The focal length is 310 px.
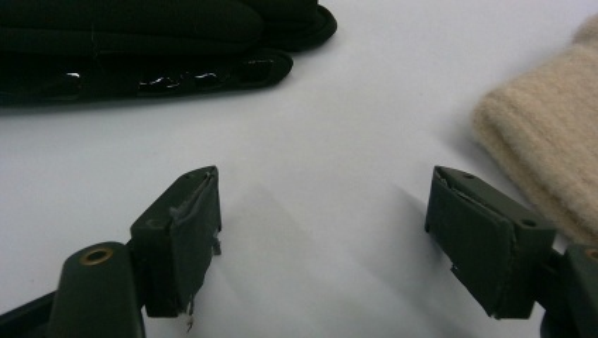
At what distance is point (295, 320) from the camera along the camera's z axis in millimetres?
94

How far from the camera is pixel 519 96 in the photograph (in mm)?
105

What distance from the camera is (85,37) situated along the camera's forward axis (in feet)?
0.376

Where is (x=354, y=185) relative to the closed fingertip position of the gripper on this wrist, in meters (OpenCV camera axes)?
(0.012, 0.000, 0.003)

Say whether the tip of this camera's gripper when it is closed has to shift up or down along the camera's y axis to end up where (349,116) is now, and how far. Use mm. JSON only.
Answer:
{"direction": "up", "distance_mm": 29}

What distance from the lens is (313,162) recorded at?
0.393 ft

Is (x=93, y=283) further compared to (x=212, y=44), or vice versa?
(x=212, y=44)

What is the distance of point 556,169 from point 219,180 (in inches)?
4.50

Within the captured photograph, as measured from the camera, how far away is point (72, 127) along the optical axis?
12.7 centimetres

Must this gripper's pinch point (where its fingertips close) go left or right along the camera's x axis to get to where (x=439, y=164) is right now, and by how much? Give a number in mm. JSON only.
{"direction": "right", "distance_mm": 46}

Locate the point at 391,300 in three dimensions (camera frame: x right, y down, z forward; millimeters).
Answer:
(29, 42, 96)

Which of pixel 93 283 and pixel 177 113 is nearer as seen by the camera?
pixel 93 283

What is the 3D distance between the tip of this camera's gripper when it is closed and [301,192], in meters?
0.008

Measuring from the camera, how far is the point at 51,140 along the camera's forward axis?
4.89 inches

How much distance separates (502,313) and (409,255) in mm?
41

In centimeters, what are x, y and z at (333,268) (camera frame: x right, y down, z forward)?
(1.2, 3.3, 10.1)

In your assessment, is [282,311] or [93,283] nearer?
[93,283]

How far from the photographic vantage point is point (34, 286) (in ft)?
0.321

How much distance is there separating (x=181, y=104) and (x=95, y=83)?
0.033 m

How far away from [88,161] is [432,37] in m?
0.168

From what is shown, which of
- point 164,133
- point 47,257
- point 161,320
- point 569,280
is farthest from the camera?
point 164,133

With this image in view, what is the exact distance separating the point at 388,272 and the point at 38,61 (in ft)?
0.494

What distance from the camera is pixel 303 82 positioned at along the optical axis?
0.140m

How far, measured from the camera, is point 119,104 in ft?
0.436

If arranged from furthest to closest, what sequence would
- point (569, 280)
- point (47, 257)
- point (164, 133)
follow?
point (164, 133) → point (47, 257) → point (569, 280)

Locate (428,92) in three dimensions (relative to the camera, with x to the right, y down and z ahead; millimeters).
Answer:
(58, -34, 138)

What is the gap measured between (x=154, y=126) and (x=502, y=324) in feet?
0.459
